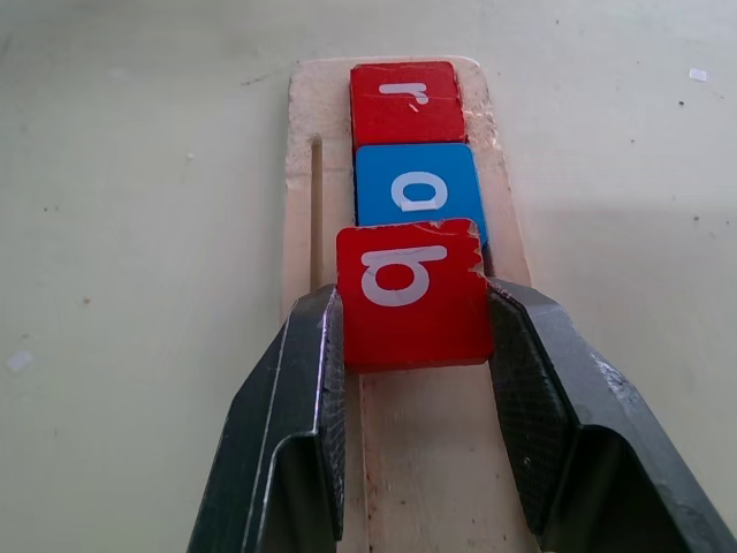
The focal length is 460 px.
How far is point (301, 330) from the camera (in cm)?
7.8
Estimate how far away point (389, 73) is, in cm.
13.2
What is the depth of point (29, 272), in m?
0.12
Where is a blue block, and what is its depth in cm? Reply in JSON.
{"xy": [408, 183], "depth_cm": 11.5}
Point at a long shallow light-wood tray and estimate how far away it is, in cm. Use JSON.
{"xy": [428, 472], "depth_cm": 9.3}
